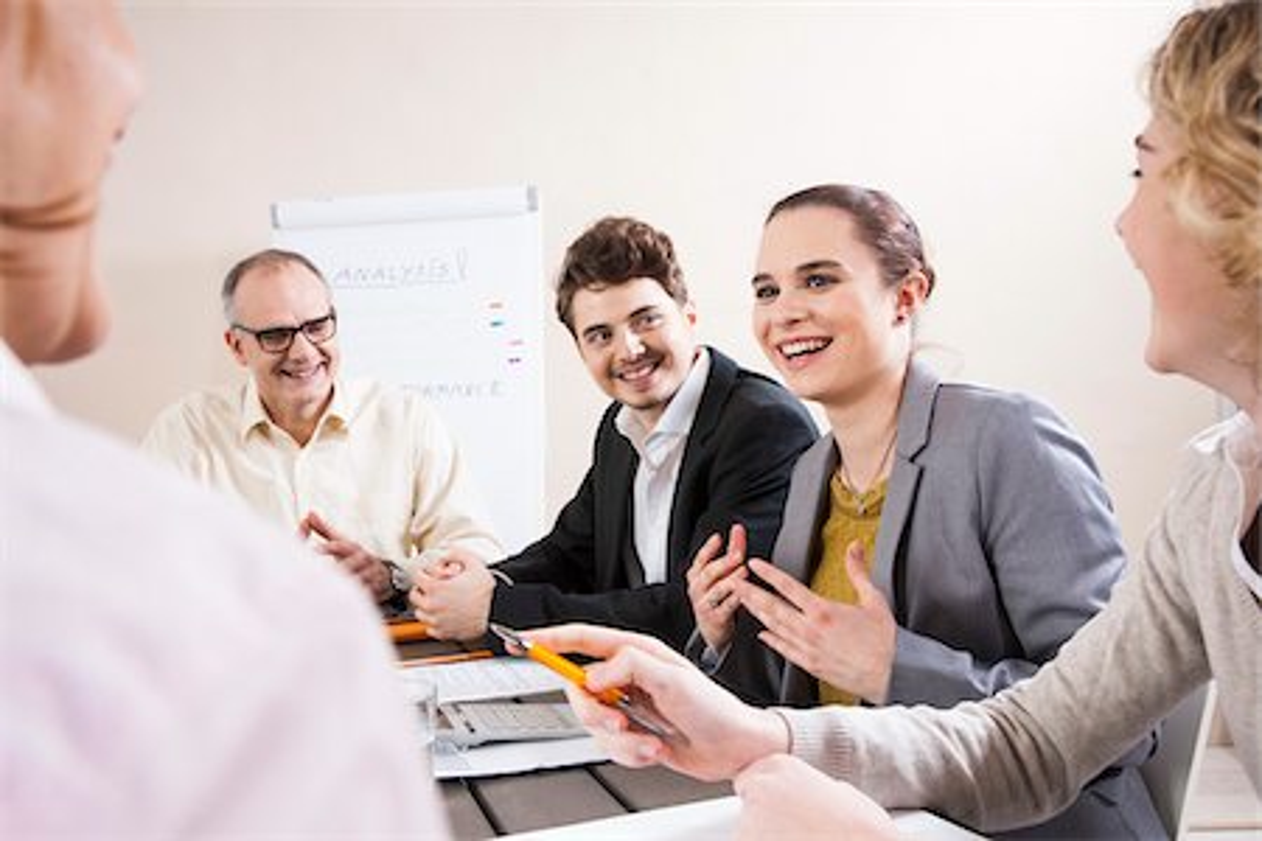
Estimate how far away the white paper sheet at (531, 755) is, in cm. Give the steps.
Edge pixels: (432, 767), (601, 749)
Real size parallel to the image plane ≈ 10.1 cm
Size in pixels = sqrt((601 - 432)^2 + (767 - 749)^2) = 170 px
Focal length ≈ 1360 px
Distance from the camera = focal length * real size / size in pixels = 1360 * 10.1 / 170 = 80.8 cm
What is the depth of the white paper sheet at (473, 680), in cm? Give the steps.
Edge pixels: (407, 686), (554, 675)
Real size parallel to the image plane ≈ 11.5 cm
Size in pixels = sqrt((554 - 407)^2 + (686 - 675)^2) = 147 px
Distance from the camera = focal length * real size / size in pixels = 1360 * 11.5 / 147 = 106.4 cm
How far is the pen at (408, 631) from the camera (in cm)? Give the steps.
Edge pixels: (388, 634), (426, 629)
Real size parallel to the image plane ≈ 3.7 cm
Size in pixels = sqrt((426 - 388)^2 + (634 - 629)^2) = 38 px
Distance from the camera = focal length * real size / size in pixels = 1360 * 3.7 / 38 = 132.4 cm
